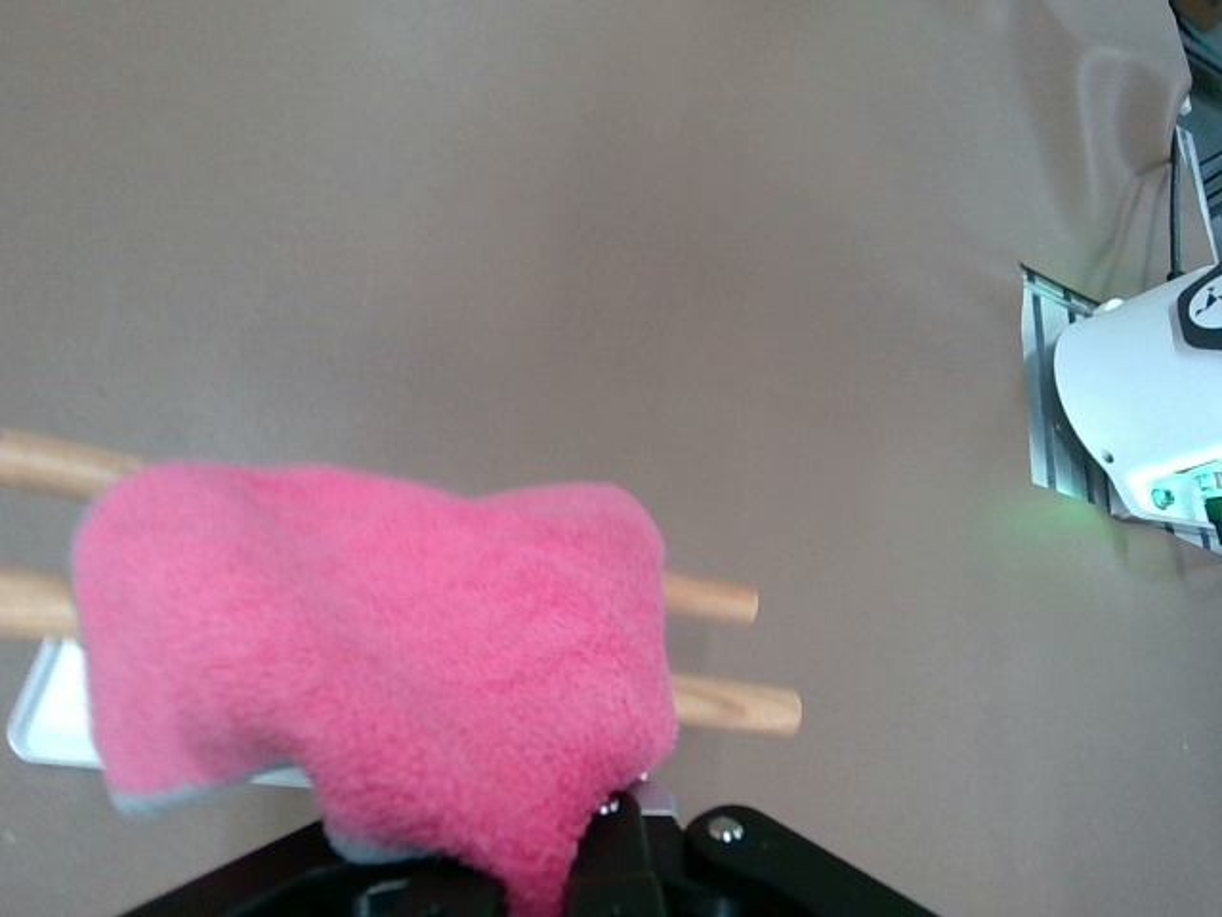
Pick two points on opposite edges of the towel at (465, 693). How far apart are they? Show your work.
Real span ≈ 10.8 cm
Opposite edges: (88, 670), (673, 707)
Span in pixels = √((673 − 88)² + (707 − 670)²) = 586 px
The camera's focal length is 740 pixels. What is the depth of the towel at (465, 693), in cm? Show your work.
Distance = focal length × real span / span in pixels = 740 × 10.8 / 586 = 13.6 cm
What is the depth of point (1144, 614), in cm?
49.7
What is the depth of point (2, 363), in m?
0.30
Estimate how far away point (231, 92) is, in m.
0.38
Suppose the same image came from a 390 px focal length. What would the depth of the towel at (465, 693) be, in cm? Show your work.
Distance = focal length × real span / span in pixels = 390 × 10.8 / 586 = 7.2 cm
